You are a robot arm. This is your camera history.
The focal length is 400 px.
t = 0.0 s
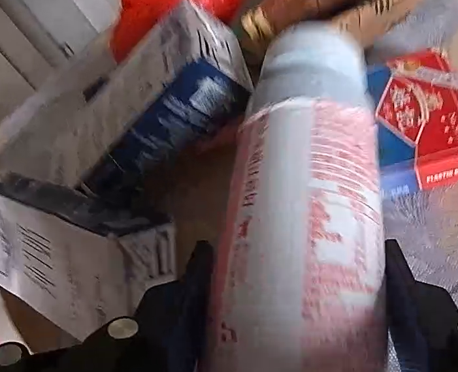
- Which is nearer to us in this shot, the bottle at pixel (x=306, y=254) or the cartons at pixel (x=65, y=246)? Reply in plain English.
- The bottle is closest.
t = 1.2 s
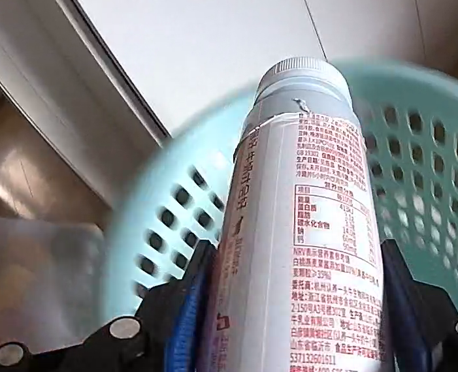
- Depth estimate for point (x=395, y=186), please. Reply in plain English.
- Around 0.283 m.
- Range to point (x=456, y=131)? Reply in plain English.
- 0.192 m from the camera.
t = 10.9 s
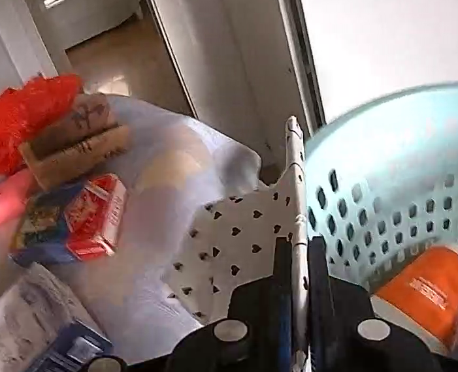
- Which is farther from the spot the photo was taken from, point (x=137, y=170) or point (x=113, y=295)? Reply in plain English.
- Point (x=137, y=170) is the more distant one.
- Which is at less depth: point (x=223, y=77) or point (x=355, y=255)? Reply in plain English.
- Point (x=355, y=255) is the nearer one.
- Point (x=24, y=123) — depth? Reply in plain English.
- Roughly 0.343 m from the viewpoint.
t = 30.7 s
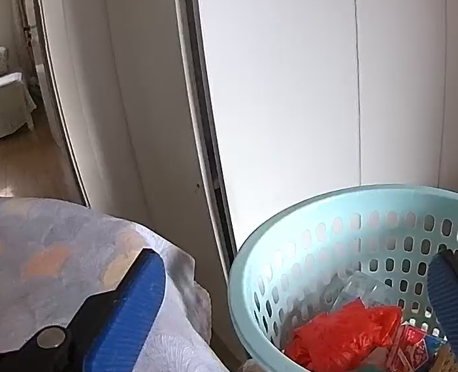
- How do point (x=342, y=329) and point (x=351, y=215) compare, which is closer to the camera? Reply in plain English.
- The nearer one is point (x=342, y=329).
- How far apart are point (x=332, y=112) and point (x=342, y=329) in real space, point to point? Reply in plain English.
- Straight line: 0.509 m.
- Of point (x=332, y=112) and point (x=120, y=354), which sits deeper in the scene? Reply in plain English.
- Point (x=332, y=112) is more distant.
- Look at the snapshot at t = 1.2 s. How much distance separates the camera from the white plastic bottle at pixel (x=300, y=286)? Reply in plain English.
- The camera is 0.091 m from the white plastic bottle at pixel (x=300, y=286).
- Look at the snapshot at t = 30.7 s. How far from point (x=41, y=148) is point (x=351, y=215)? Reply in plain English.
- approx 3.033 m
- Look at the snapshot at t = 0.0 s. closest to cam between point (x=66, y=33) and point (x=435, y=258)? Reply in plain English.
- The nearer one is point (x=435, y=258).
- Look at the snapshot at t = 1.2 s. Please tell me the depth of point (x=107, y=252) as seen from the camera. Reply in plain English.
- About 0.259 m.
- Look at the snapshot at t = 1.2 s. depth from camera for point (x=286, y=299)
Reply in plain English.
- That's 0.090 m.
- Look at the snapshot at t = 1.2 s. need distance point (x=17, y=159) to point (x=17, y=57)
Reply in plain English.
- Estimated: 1.617 m.
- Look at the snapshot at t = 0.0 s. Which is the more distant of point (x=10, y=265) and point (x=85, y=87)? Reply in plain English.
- Looks like point (x=85, y=87).
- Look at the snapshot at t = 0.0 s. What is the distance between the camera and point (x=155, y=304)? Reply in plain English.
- Roughly 0.094 m.
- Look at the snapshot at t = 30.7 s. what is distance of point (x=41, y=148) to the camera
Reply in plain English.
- 2.947 m from the camera.
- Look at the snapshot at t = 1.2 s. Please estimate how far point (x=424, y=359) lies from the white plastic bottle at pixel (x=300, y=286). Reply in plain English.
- I get 0.033 m.
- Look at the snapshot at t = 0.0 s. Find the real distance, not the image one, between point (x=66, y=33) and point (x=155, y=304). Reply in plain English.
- Somewhere around 2.331 m.
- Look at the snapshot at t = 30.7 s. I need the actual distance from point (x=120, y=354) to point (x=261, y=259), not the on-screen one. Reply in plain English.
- ~0.269 m
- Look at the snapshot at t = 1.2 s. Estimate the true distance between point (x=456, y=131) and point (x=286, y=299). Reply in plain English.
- Roughly 0.159 m.
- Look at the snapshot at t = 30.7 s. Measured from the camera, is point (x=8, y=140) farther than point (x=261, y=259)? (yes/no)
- Yes
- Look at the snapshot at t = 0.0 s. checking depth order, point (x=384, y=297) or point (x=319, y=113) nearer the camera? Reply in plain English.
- The closer one is point (x=384, y=297).
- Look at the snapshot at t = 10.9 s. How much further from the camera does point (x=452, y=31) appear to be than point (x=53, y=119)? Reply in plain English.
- It's 0.240 m farther away.
